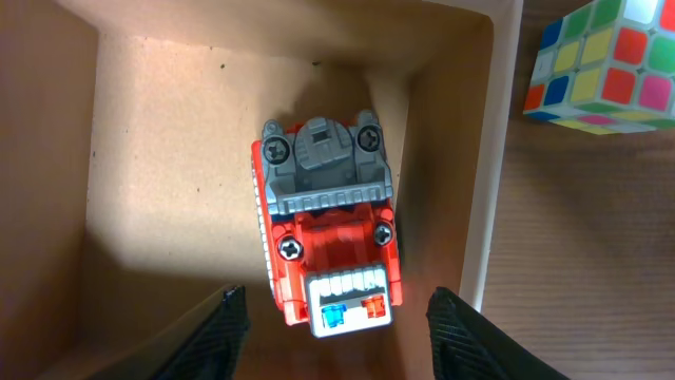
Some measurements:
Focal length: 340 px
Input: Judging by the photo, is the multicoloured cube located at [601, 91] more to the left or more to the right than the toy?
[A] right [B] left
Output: [A]
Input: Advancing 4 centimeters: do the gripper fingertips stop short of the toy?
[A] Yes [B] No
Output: [A]
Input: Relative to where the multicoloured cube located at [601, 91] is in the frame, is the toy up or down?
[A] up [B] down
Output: [B]
